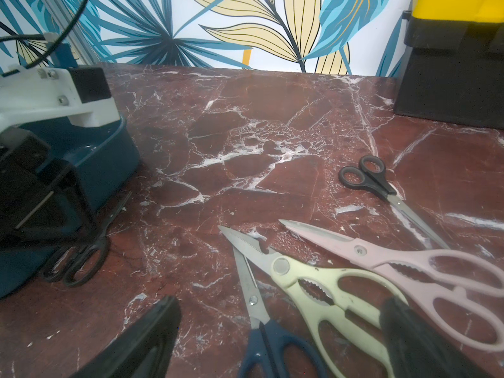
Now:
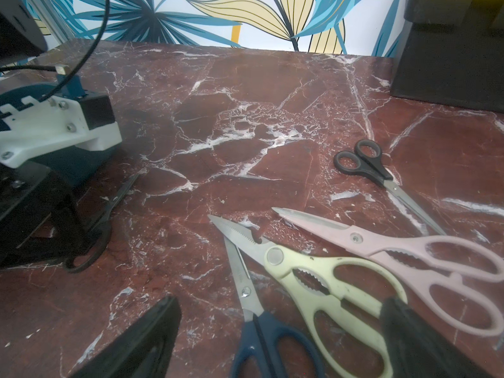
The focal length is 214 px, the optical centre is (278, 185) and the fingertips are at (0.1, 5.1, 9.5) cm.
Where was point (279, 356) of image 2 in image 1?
[284, 363]
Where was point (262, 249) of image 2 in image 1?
[269, 259]
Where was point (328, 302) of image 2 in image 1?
[332, 312]
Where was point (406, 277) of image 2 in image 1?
[410, 290]
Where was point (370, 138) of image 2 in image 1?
[374, 154]
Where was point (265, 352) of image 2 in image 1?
[271, 359]
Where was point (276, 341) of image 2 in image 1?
[281, 349]
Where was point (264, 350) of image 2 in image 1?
[269, 358]
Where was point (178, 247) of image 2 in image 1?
[189, 256]
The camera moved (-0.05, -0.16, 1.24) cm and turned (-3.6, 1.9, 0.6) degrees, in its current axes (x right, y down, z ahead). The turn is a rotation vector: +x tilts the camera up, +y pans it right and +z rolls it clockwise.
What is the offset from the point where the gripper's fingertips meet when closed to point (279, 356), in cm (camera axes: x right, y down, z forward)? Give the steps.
Match in image 1: (284, 363)
Lens distortion: small
Corrected for the turn = (284, 363) rotated by (3.6, -1.9, -0.6) degrees = (278, 341)
Disparity in y = 341 - 356 = -15 px
Pixels from centre = 341 - 185 = 156 px
Depth = (focal length * move down - pixels from centre * move ahead) / disparity = (214 * (-0.16) - 156 * 1.24) / (-15) = (-34.24 - 193.44) / (-15) = -227.68 / (-15) = 15.2 cm
Right of the camera ≈ 0.1 cm
Down from the camera ≈ 11.4 cm
Offset = (right, down, depth) - fingertips = (0.1, 11.4, 15.2) - (0.1, 5.1, 9.5) = (0.0, 6.3, 5.7) cm
Between the fingers? no
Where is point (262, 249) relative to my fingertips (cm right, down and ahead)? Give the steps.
Match in image 1: (269, 259)
Lens distortion: small
Corrected for the turn = (269, 259) rotated by (3.6, -1.9, -0.6) degrees = (263, 244)
Disparity in y = 244 - 249 = -5 px, too small to triangulate
Depth by eye ≈ 20.4 cm
Right of the camera ≈ -1.5 cm
Down from the camera ≈ 5.7 cm
Offset = (right, down, depth) - fingertips = (-1.5, 5.7, 20.4) - (0.1, 5.1, 9.5) = (-1.6, 0.6, 10.9) cm
Between the fingers? no
